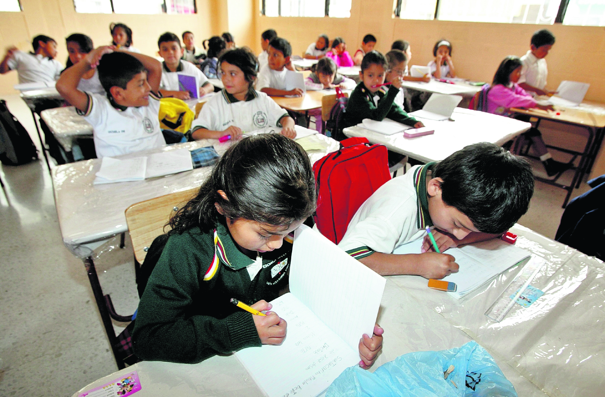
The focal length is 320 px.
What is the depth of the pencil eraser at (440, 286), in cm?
85.8
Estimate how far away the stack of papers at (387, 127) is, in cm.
215.8
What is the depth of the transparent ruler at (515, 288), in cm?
86.6
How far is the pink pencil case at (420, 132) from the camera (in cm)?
201.8
